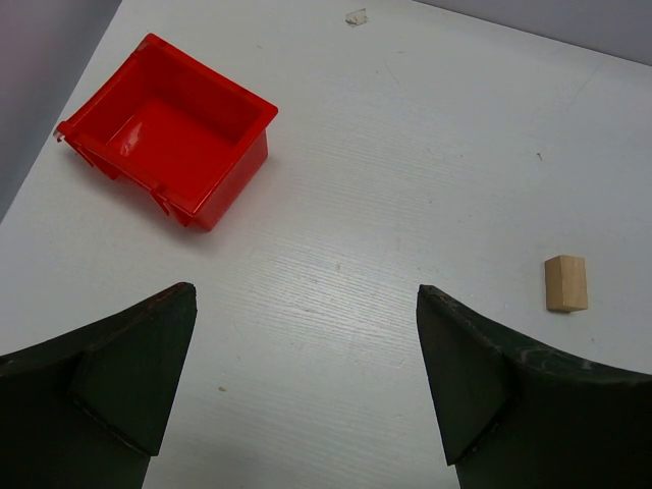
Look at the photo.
Measured sideways from the fingers, the position of the small yellow block is 236 millimeters to the right.
Relative to the gripper, the red plastic bin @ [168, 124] is on the left.
Only counting the approach direction, the red plastic bin is forward of the fingertip plane by 281 millimeters.
